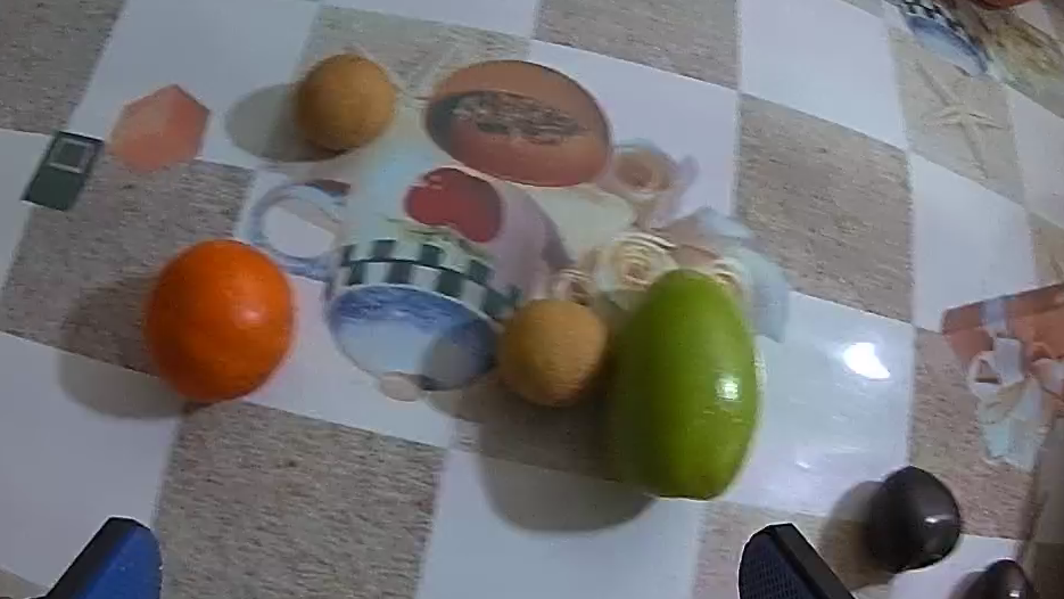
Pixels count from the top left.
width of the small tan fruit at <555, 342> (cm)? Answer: 2.3 centimetres
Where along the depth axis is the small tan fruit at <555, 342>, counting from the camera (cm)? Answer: 15.3 centimetres
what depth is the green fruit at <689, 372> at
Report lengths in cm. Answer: 14.0 centimetres
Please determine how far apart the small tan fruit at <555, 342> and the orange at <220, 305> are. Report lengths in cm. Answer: 7.3 centimetres
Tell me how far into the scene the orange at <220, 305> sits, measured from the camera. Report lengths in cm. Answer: 14.2 centimetres
